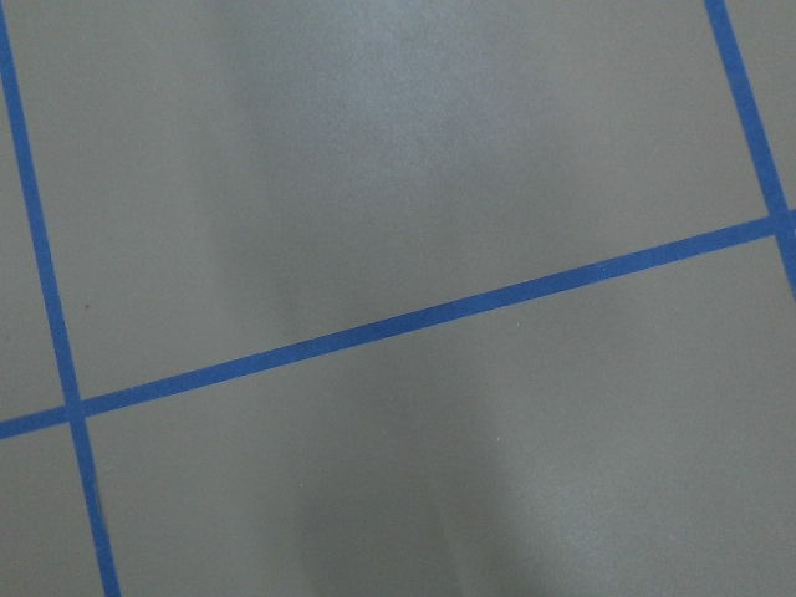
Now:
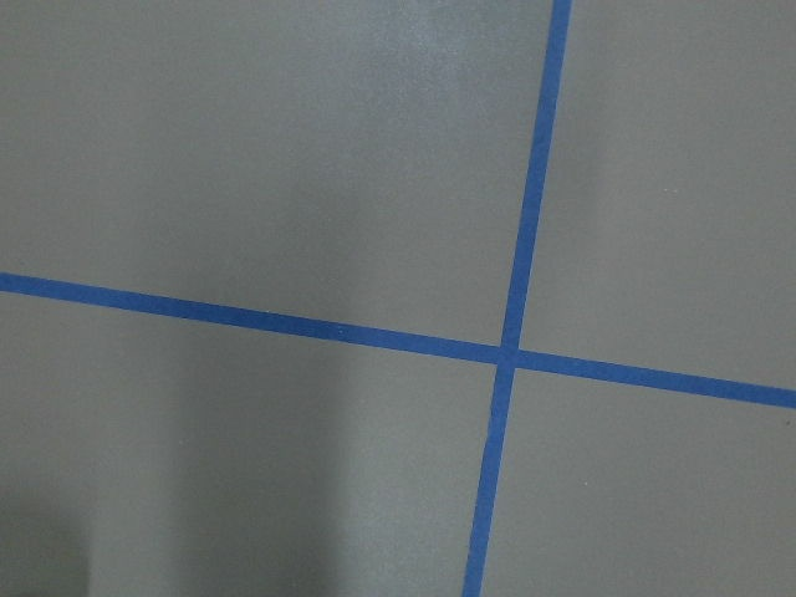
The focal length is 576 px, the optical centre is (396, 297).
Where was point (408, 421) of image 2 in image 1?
[712, 326]
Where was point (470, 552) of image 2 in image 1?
out of view
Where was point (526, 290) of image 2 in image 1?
[770, 149]
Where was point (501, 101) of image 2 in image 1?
out of view
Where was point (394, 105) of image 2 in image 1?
[558, 39]
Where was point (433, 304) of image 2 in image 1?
[683, 203]
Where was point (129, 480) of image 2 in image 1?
[466, 495]
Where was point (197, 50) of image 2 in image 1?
[358, 77]
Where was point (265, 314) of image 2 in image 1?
[524, 283]
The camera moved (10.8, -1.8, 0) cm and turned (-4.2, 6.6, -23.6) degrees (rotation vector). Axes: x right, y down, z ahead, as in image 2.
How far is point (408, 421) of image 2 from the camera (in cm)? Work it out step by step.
In image 1: (712, 326)
Lens distortion: small
With the camera's turn undone = (712, 326) rotated by (4.2, -6.6, 23.6) degrees = (603, 388)
Parallax in x = 603 - 408 = 195 px
Pixels from centre = 603 - 396 = 207 px
Depth = (focal length · move right - pixels from centre · move ahead) / parallax = (576 · 10.8 - 207 · 0) / 195 = (6220.8 - 0) / 195 = 6220.8 / 195 = 31.9 cm
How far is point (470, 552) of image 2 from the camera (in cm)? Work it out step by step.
In image 1: out of view, so can't triangulate
Depth by eye ≈ 31.9 cm
